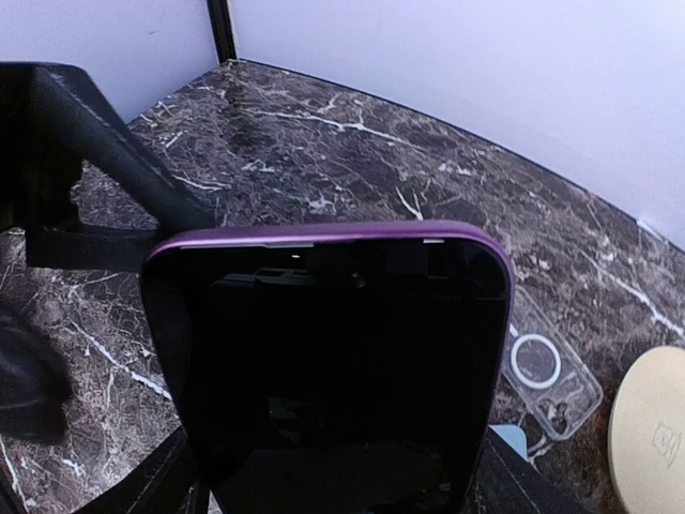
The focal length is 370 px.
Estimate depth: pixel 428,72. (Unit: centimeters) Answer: 49.2 cm
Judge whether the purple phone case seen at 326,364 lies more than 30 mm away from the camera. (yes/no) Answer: yes
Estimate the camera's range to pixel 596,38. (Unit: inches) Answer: 12.2 in
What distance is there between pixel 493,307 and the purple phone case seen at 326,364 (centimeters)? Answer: 3.7 cm
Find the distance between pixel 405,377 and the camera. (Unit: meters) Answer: 0.076 m
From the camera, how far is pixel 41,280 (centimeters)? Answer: 35.5 cm
